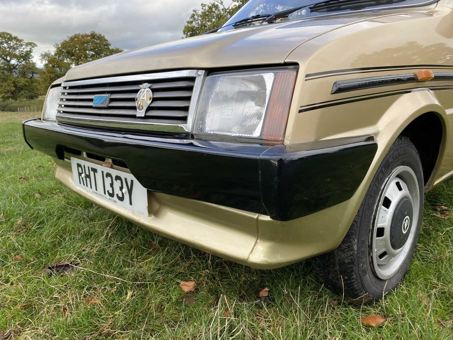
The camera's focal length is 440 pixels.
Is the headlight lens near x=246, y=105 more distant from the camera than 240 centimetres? Nope
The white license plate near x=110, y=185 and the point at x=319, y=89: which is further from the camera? The white license plate near x=110, y=185
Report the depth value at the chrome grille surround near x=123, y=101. About 176 centimetres
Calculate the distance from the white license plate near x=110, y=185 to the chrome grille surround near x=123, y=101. About 36 centimetres
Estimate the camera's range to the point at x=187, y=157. About 137 centimetres
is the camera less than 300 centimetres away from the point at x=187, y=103 Yep
